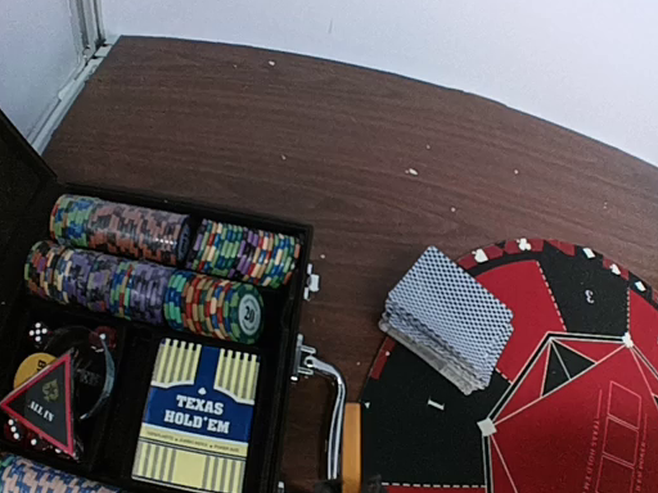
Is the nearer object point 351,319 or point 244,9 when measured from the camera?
point 351,319

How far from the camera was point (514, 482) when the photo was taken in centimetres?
26.7

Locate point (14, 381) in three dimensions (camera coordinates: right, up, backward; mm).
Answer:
(-207, -83, -222)

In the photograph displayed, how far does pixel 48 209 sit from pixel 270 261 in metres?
0.175

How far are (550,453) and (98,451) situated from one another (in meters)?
0.328

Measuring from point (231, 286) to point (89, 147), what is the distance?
22.6cm

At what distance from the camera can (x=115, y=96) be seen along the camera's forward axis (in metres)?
0.407

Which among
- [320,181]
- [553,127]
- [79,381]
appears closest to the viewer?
[79,381]

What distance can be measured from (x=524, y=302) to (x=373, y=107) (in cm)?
26.6

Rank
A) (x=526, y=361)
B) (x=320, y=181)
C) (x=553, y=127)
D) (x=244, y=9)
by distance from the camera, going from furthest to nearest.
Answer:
1. (x=553, y=127)
2. (x=244, y=9)
3. (x=320, y=181)
4. (x=526, y=361)

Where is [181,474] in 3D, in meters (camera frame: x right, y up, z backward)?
(-0.087, -0.129, -0.215)

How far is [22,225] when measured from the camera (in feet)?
0.874

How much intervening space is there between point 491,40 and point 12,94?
0.556 metres

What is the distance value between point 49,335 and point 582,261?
0.490m

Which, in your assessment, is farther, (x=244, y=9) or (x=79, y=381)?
(x=244, y=9)

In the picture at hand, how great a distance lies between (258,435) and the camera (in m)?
0.240

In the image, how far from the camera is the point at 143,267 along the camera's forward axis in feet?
0.864

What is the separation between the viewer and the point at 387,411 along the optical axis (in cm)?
28.3

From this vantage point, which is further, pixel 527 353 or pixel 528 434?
pixel 527 353

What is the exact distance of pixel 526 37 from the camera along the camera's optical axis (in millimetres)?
466

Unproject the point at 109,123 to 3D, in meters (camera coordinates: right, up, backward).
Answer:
(-0.218, 0.125, -0.385)

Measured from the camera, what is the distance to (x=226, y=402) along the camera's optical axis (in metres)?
0.246

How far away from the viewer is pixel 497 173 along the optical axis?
0.453m
